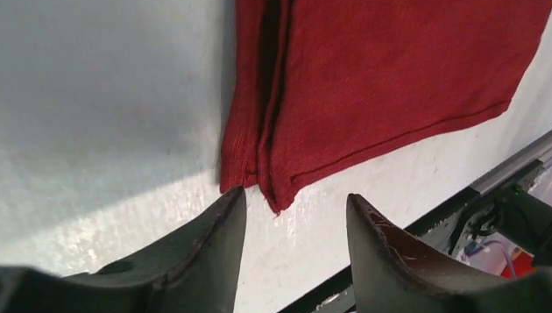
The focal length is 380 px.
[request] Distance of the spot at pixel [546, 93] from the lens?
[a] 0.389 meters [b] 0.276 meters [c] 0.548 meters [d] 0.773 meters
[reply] [a] 0.389 meters
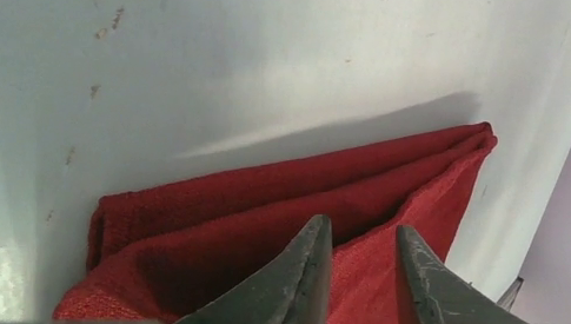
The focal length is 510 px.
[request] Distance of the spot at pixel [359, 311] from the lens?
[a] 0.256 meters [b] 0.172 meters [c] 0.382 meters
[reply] [a] 0.256 meters
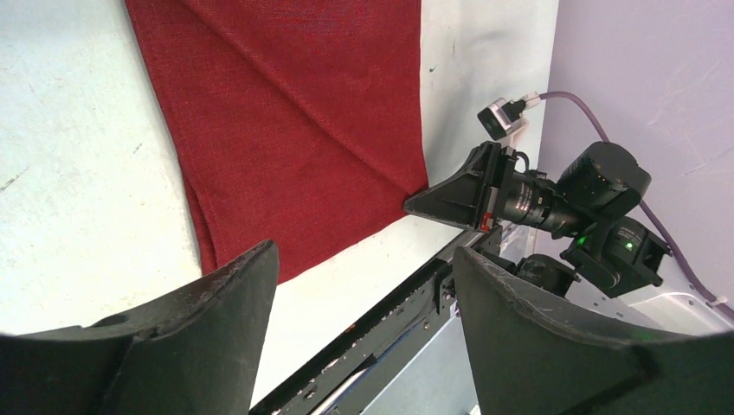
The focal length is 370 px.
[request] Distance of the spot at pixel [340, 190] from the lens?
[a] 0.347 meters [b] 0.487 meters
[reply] [a] 0.347 meters
